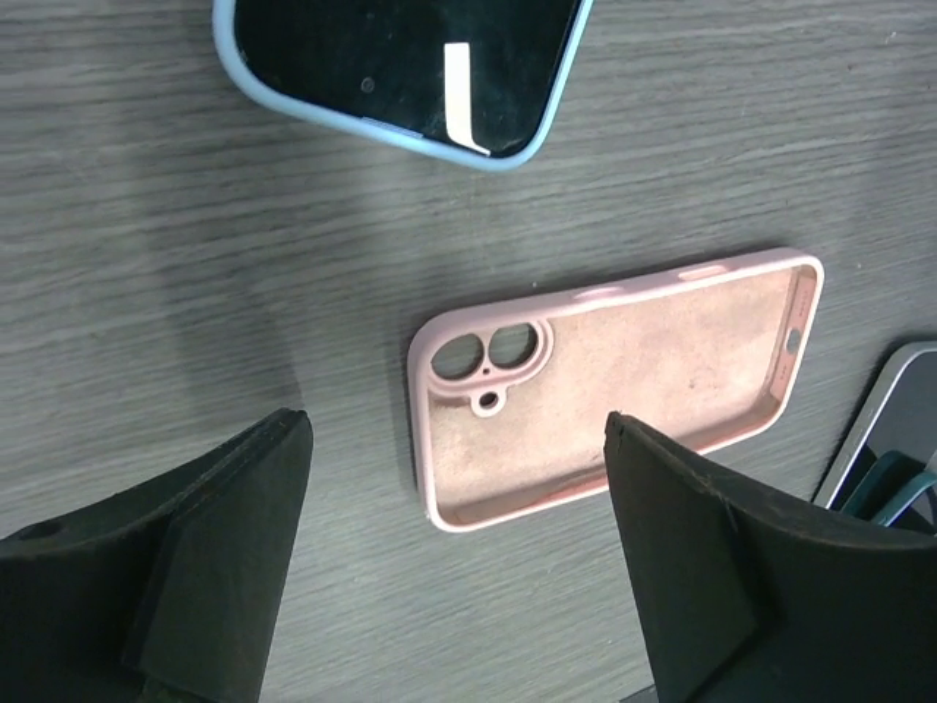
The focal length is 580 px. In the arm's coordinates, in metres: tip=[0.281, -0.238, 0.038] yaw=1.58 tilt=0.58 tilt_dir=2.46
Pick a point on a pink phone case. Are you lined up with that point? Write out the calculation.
Pink phone case: pixel (691, 350)
Spot straight below the gripper: (428, 388)
Error right in the picture ≈ 0.099 m
Error up in the picture ≈ -0.006 m, ignoring height (the point only appears above the landing spot because of the viewpoint)
Picture right, in the arm's axes = (cos(yaw), sin(yaw)) = (cos(1.58), sin(1.58)) = (-0.009, 1.000)
Picture up, in the arm's axes = (-sin(yaw), cos(yaw)) = (-1.000, -0.009)
Move = error right × picture right + error up × picture up = 0.099 × (-0.009, 1.000) + (-0.006) × (-1.000, -0.009) = (0.005, 0.099) m
Target = tip + move = (0.281, -0.238) + (0.005, 0.099) = (0.286, -0.139) m
Length of the move = √(0.005² + 0.099²) = 0.099 m
Lined up (within 0.02 m)? 0.099 ≥ 0.02, so no
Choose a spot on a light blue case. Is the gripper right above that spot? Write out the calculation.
Light blue case: pixel (242, 84)
Spot straight below the gripper: (428, 388)
Error right in the picture ≈ -0.040 m
Error up in the picture ≈ 0.080 m
Picture right, in the arm's axes = (cos(yaw), sin(yaw)) = (cos(1.58), sin(1.58)) = (-0.009, 1.000)
Picture up, in the arm's axes = (-sin(yaw), cos(yaw)) = (-1.000, -0.009)
Move = error right × picture right + error up × picture up = -0.040 × (-0.009, 1.000) + 0.080 × (-1.000, -0.009) = (-0.080, -0.041) m
Target = tip + move = (0.281, -0.238) + (-0.080, -0.041) = (0.201, -0.279) m
Length of the move = √((-0.080)² + (-0.041)²) = 0.090 m
Lined up (within 0.02 m)? 0.090 ≥ 0.02, so no
